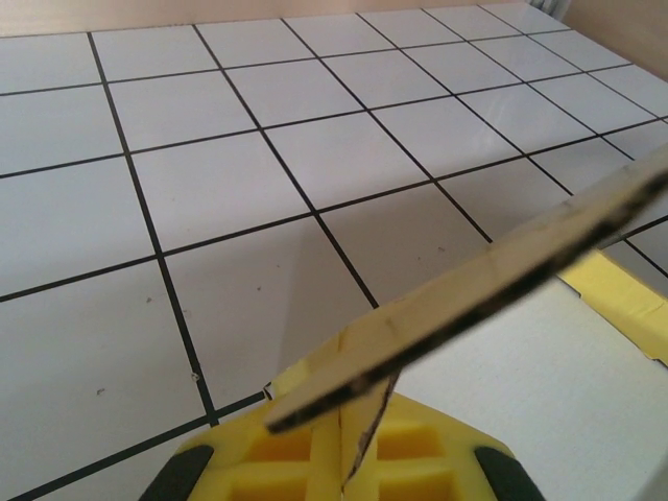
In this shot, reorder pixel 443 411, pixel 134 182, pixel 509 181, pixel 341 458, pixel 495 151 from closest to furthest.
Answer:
pixel 341 458 → pixel 443 411 → pixel 134 182 → pixel 509 181 → pixel 495 151

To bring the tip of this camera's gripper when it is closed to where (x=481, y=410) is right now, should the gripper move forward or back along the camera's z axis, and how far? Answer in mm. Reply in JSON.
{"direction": "forward", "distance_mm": 107}

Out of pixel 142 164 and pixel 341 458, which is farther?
pixel 142 164

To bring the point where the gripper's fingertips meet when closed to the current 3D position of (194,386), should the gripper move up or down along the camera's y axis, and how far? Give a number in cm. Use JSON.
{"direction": "down", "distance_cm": 2.8}

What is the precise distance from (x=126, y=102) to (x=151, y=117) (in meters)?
0.03

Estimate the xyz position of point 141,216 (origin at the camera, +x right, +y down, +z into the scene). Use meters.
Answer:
(-0.118, -0.022, 0.255)

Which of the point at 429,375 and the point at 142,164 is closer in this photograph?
the point at 429,375

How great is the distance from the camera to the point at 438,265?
0.26 meters

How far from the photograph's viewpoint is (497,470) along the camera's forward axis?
58 mm

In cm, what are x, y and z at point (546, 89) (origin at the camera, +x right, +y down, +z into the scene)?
(22.9, -17.5, 43.8)

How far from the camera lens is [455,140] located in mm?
352

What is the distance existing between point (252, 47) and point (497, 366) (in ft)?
1.22

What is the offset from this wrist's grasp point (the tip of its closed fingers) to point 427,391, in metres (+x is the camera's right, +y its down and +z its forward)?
(0.046, 0.035, 0.110)

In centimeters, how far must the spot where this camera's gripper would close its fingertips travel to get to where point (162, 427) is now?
12.2

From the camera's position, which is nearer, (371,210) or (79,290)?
(79,290)

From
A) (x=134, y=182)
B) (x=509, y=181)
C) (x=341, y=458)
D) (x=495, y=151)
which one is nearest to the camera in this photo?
(x=341, y=458)

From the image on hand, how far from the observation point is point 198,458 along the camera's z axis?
0.06 m

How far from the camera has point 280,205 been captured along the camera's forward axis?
276 mm

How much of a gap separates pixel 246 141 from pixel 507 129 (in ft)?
0.77

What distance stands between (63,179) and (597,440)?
0.34 meters

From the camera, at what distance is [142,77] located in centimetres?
35.5

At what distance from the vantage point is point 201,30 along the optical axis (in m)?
0.42

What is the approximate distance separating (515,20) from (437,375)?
0.55m

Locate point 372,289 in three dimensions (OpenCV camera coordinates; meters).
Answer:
(0.023, 0.021, 0.241)

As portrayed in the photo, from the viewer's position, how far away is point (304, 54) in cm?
41.9

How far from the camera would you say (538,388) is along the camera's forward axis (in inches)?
8.35

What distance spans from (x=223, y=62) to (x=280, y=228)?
22.0 centimetres
